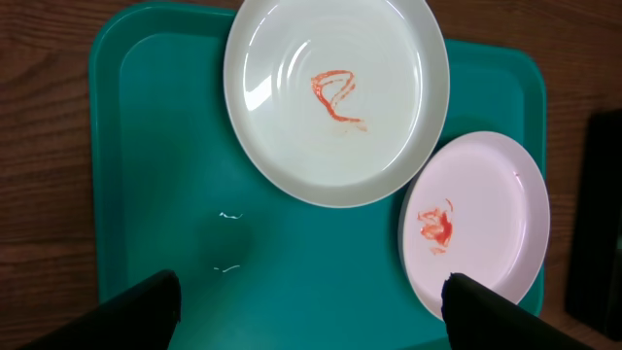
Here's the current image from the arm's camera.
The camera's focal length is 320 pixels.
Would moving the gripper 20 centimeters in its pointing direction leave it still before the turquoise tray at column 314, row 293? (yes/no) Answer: no
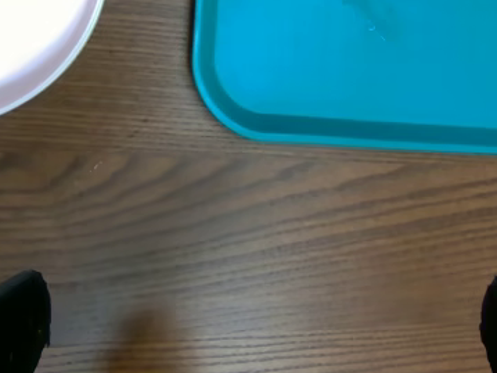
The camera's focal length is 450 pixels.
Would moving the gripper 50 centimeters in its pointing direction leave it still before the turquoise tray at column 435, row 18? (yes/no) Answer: no
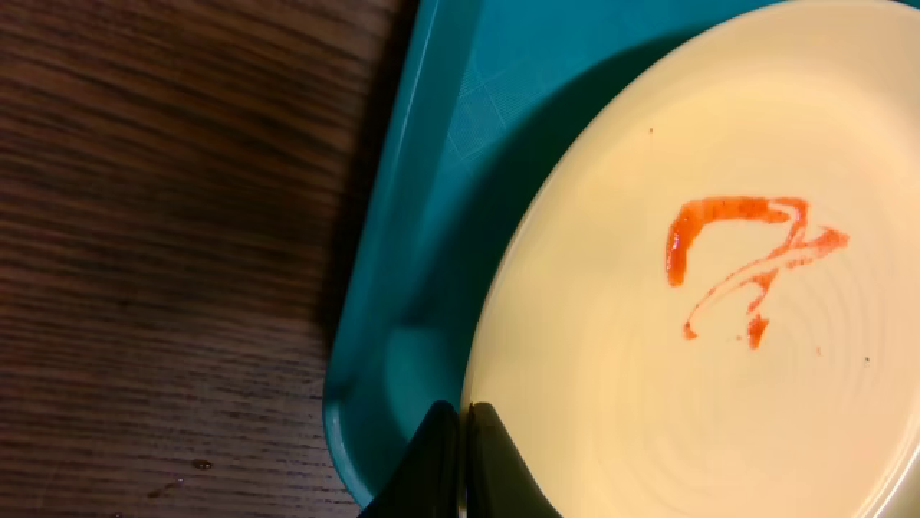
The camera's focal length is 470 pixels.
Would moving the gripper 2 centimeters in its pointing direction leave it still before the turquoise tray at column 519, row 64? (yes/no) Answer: yes
